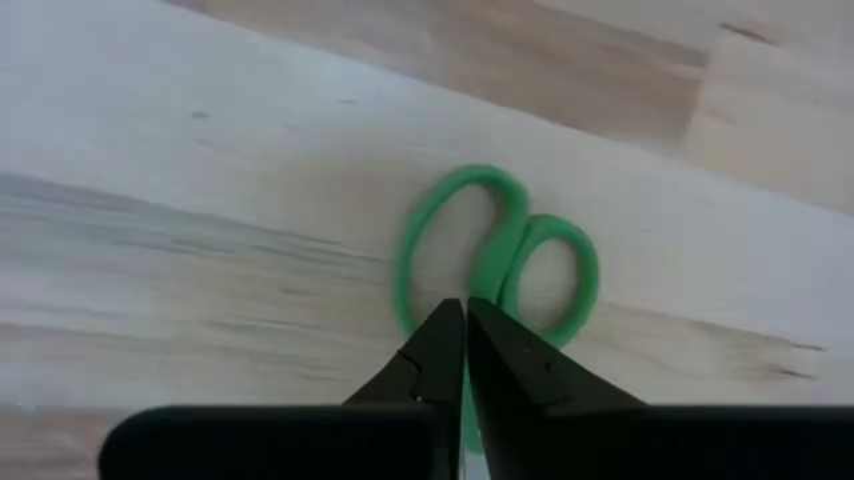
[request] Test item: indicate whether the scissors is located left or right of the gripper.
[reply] Right
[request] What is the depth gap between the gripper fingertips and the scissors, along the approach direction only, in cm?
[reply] 1.2 cm
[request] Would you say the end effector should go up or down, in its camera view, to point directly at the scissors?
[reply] Up
